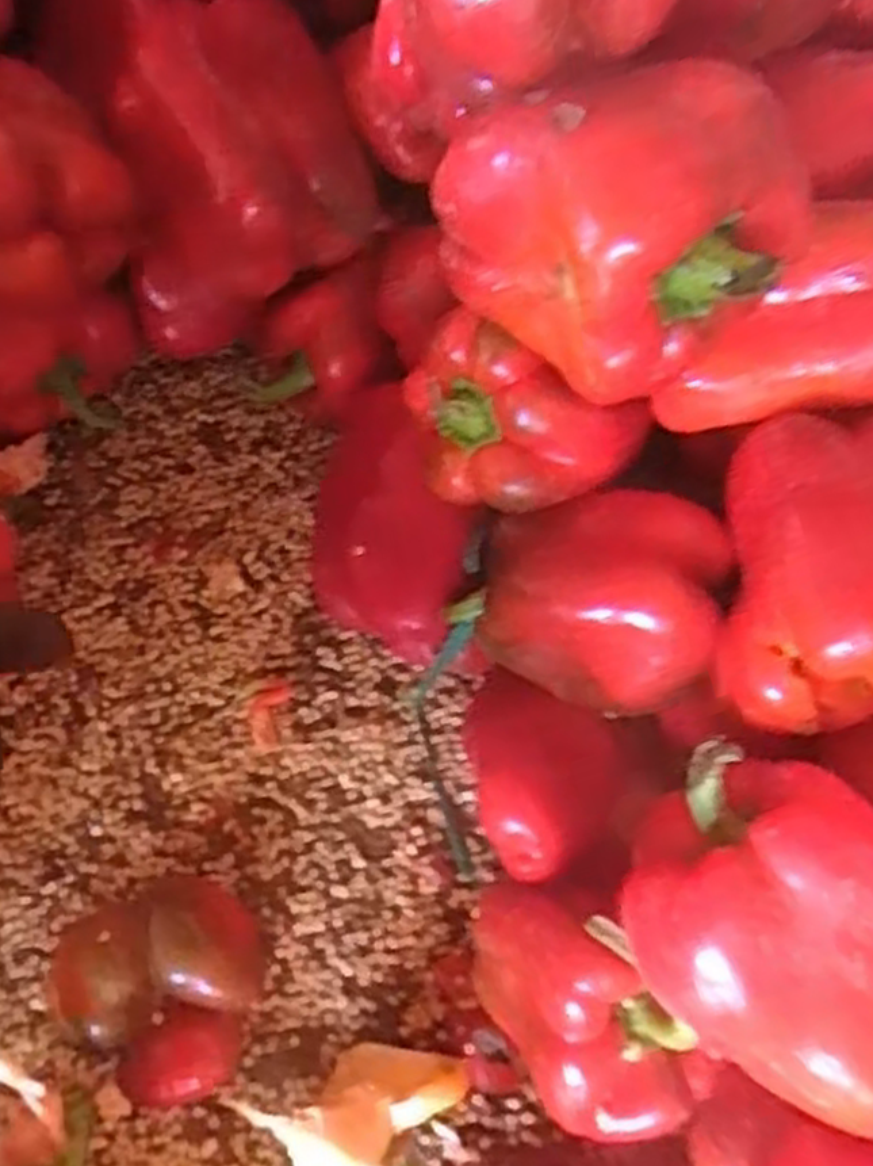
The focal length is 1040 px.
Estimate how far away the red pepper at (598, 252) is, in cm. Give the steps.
Edge pixels: (433, 212), (810, 212)
Physical span: about 11.9 cm
Apparent span = 810 - 433 = 377 px
Distance from the camera = focal length * physical span / apparent span = 1040 * 11.9 / 377 = 32.8 cm
